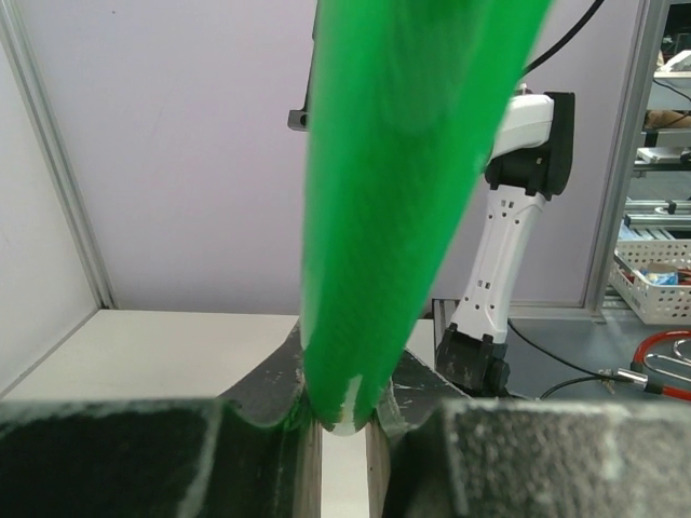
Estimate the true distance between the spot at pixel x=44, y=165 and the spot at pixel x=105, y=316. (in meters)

0.320 m.

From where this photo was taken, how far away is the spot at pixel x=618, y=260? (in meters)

0.897 m.

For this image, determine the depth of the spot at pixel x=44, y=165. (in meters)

0.887 m.

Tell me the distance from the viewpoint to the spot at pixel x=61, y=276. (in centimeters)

92.9 cm.

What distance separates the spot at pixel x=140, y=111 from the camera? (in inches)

33.5 in.

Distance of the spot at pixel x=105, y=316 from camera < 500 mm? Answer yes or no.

No.

